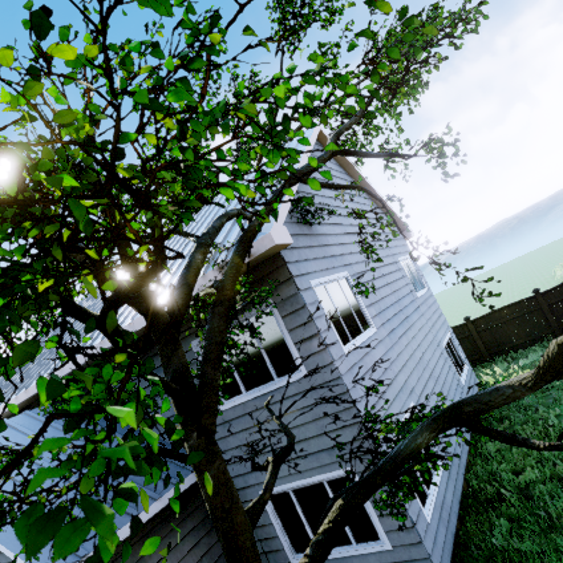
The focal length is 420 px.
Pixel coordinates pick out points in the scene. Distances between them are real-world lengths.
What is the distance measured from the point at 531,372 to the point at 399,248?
1242 cm

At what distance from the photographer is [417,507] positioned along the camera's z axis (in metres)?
6.68

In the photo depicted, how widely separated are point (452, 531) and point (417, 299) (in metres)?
7.06

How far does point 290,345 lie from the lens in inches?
276

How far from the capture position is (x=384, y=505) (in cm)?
404

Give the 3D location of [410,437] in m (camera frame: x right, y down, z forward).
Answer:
(0.74, 0.89, 2.39)

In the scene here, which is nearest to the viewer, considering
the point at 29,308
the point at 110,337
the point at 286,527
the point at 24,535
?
the point at 24,535

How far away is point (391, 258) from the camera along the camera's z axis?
502 inches

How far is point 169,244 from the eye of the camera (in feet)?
39.2

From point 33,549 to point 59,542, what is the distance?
15 cm

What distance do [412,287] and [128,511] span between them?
998cm

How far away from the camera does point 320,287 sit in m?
7.69

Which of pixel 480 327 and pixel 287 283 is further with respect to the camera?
pixel 480 327

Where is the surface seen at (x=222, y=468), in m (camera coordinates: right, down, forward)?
(-0.41, 1.28, 2.85)

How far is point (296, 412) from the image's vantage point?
7.07 metres

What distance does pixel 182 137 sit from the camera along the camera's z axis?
1.57 metres

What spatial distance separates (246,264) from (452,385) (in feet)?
26.5

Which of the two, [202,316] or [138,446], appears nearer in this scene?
[138,446]

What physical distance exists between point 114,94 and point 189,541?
324 inches

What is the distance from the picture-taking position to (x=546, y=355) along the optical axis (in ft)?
6.82

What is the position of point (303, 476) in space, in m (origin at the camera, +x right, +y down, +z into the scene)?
(0.37, 3.35, 7.14)

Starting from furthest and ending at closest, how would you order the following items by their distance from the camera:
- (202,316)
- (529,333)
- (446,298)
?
(446,298)
(529,333)
(202,316)

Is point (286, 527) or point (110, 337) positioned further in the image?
point (286, 527)
